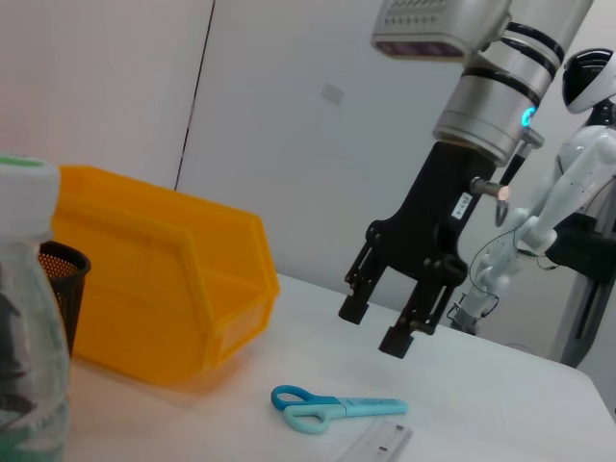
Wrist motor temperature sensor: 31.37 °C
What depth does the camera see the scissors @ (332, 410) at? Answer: 43 cm.
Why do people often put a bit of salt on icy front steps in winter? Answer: Salt lowers the freezing point of water, which helps the ice melt and makes the steps less slippery.
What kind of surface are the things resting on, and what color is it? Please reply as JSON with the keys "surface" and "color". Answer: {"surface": "table", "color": "white"}
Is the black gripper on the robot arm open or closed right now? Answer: It's open, with a gap between its two fingertips.
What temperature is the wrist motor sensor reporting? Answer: The wrist motor sensor reports 31.37 °C.
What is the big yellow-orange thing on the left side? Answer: A plastic bin.
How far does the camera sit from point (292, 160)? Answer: 82 cm.
